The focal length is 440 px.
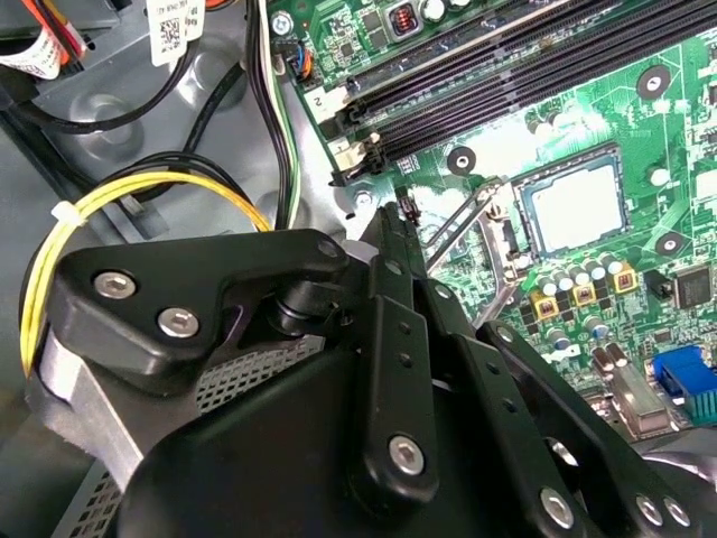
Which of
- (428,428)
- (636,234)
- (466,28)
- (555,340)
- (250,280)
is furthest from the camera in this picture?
(555,340)

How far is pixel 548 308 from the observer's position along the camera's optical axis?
0.21 m

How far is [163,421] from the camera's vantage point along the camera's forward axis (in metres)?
0.07

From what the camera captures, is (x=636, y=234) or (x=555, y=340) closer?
(x=636, y=234)

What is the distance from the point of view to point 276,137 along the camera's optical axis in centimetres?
17.4

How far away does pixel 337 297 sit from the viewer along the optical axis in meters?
0.11

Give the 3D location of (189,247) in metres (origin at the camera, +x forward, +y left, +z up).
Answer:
(0.089, 0.034, 0.004)

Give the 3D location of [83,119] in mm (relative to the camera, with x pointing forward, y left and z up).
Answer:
(185, 116, 62)

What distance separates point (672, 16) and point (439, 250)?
0.12 m

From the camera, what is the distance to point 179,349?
0.07 m

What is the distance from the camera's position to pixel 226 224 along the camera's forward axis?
20.8 centimetres

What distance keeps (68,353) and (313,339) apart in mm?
57

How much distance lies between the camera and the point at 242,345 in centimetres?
10.2

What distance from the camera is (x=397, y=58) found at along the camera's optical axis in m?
0.16

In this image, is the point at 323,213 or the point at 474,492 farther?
the point at 323,213

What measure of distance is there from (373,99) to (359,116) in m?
0.01

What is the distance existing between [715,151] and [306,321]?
18.2 centimetres

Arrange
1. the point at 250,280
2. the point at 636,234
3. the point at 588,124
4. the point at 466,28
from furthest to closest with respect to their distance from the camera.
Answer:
the point at 636,234, the point at 588,124, the point at 466,28, the point at 250,280

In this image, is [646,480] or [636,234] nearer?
[646,480]

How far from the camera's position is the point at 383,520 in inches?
2.38

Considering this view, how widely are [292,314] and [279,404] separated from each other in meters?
0.04

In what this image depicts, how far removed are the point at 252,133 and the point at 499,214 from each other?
0.11 m

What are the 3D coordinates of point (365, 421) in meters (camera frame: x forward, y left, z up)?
(0.067, -0.001, -0.023)
